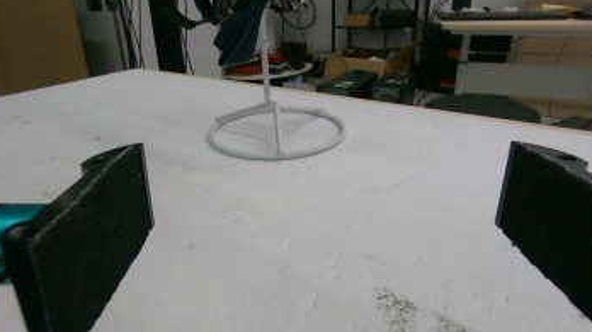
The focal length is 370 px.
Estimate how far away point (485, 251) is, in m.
0.199
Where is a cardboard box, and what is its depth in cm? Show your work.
Position in the image: (388, 60)
Edge pixels: (326, 66), (411, 58)
Apparent size = √((411 − 326)² + (66 − 58)²) = 85 px
True size ≈ 61.0 cm
Distance from the camera = focal length × true size / apparent size = 370 × 61.0 / 85 = 265.5 cm
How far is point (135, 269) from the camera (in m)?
0.196
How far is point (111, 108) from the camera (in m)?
0.479
